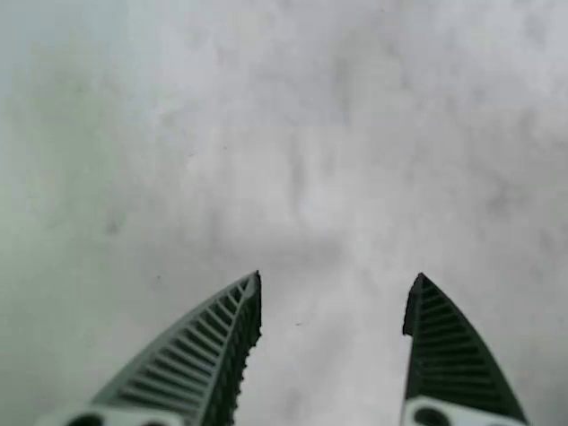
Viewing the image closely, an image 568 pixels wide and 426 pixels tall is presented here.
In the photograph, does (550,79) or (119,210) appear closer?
(550,79)

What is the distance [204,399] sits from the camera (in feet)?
0.266

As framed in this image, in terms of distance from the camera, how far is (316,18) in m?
0.160

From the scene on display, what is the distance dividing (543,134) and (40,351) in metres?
0.216

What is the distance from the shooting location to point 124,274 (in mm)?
168

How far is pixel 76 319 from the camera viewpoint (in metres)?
0.170

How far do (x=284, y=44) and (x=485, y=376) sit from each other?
0.438 ft

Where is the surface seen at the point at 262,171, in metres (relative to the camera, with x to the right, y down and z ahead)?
(-0.009, -0.016, 0.161)

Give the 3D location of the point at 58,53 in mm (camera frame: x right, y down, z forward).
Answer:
(-97, -69, 176)

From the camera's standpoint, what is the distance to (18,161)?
0.580ft

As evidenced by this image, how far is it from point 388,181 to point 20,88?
163 mm

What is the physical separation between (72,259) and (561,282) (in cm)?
18.9

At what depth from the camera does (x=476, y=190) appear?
0.149 m

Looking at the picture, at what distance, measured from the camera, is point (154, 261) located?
166mm

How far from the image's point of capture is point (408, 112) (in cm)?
15.4

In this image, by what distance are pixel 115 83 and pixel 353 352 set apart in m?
0.145

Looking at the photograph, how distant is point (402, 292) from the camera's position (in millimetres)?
152

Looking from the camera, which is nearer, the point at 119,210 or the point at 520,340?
the point at 520,340

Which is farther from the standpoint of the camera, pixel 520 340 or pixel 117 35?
pixel 117 35

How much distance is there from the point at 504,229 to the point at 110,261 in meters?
0.154

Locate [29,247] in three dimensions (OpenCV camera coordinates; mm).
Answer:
(-109, 15, 175)
